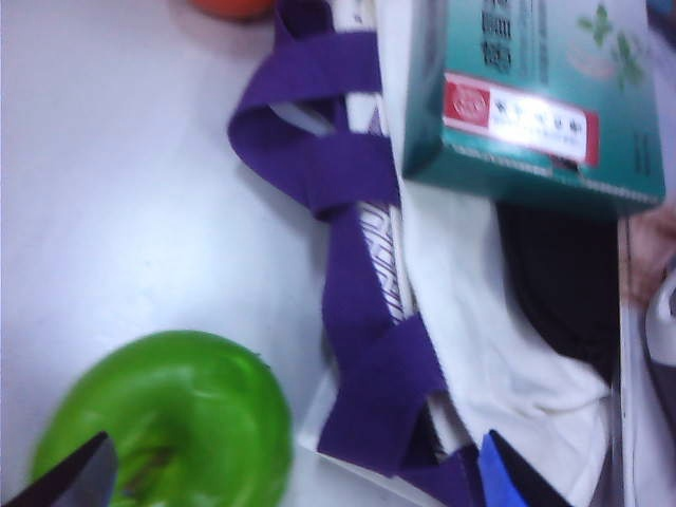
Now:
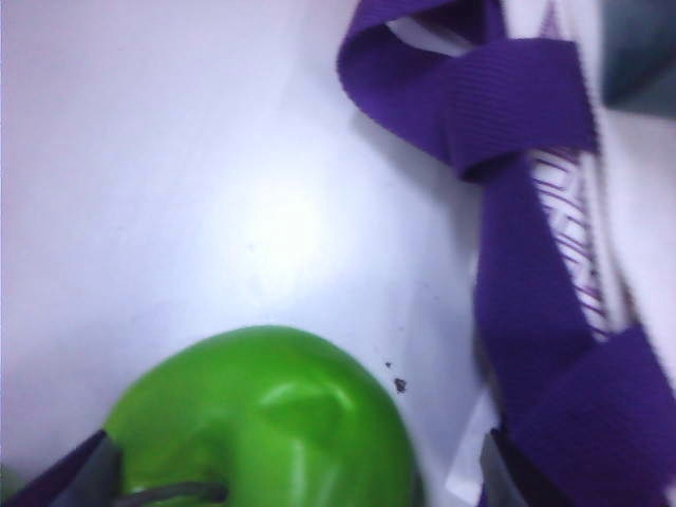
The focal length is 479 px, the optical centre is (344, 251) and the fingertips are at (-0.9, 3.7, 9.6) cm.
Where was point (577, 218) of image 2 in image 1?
[386, 247]
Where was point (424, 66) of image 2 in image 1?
[296, 137]
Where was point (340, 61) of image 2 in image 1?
[231, 128]
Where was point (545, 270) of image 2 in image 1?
[365, 281]
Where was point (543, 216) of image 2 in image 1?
[366, 245]
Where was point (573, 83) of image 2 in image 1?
[387, 162]
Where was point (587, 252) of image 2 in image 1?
[392, 269]
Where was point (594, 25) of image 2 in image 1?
[400, 128]
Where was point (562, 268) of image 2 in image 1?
[376, 279]
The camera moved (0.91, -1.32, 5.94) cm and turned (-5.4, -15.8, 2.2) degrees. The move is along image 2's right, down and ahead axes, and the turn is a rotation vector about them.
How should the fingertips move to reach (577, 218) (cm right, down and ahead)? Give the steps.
Same point in image 1: (386, 247)
Lens distortion: small
Corrected for the turn = (386, 247) rotated by (5.4, 15.8, -2.2) degrees = (526, 195)
Parallax in x = 526 - 577 = -51 px
Pixels from centre = 526 - 344 = 182 px
Depth = (focal length * move right - pixels from centre * move ahead) / parallax = (479 * 0.91 - 182 * 5.94) / (-51) = (435.89 - 1081.08) / (-51) = -645.19 / (-51) = 12.7 cm
Right of the camera = (x - centre x) * depth / focal length = (577 - 344) * 12.7 / 479 = 6.2 cm
Down from the camera = (y - centre y) * depth / focal length = (218 - 251) * 12.7 / 479 = -0.9 cm
From the fingertips = (right, down, depth) - fingertips = (6.2, -0.9, 12.7) - (-0.9, 3.7, 9.6) = (7.1, -4.6, 3.1) cm
Would closing now pinch that exact spot? no
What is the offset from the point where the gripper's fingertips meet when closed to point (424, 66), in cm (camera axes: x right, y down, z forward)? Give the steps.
Same point in image 1: (296, 137)
Lens distortion: small
Corrected for the turn = (296, 137) rotated by (5.4, 15.8, -2.2) degrees = (424, 86)
Parallax in y = 86 - 66 = 20 px
Pixels from centre = 86 - 251 = -165 px
Depth = (focal length * move down - pixels from centre * move ahead) / parallax = (479 * (-1.32) - (-165) * 5.94) / 20 = (-632.28 - (-980.1)) / 20 = 347.82 / 20 = 17.4 cm
Right of the camera = (x - centre x) * depth / focal length = (424 - 344) * 17.4 / 479 = 2.9 cm
Down from the camera = (y - centre y) * depth / focal length = (66 - 251) * 17.4 / 479 = -6.7 cm
From the fingertips = (right, down, depth) - fingertips = (2.9, -6.7, 17.4) - (-0.9, 3.7, 9.6) = (3.8, -10.4, 7.8) cm
Would closing now pinch that exact spot? no
